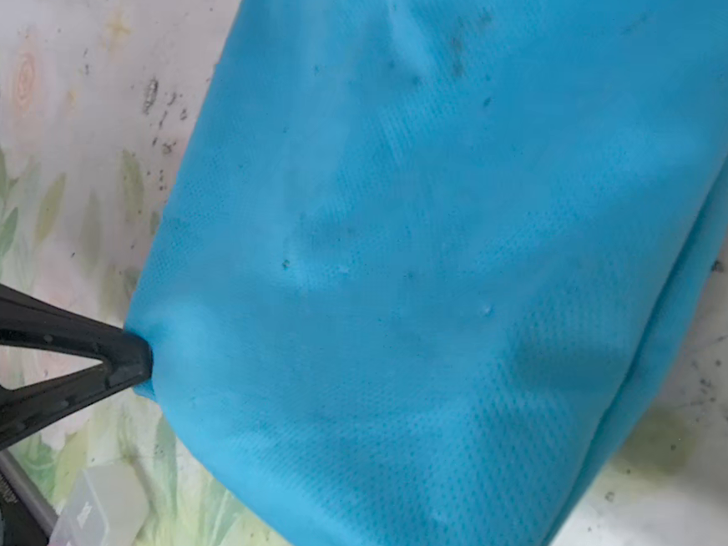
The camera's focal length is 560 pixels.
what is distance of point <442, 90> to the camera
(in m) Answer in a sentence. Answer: From the viewpoint of this photo, point <442, 90> is 0.172 meters away.
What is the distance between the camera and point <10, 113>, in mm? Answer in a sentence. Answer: Point <10, 113> appears at a camera distance of 488 millimeters.
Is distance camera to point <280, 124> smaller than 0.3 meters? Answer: yes
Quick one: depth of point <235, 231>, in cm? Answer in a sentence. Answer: In this image, the depth of point <235, 231> is roughly 22.8 centimeters.
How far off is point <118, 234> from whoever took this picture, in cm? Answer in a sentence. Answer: The distance from the camera to point <118, 234> is 35.3 centimeters.
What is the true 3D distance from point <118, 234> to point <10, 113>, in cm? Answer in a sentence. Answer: Point <118, 234> and point <10, 113> sit about 19.7 centimeters from each other.
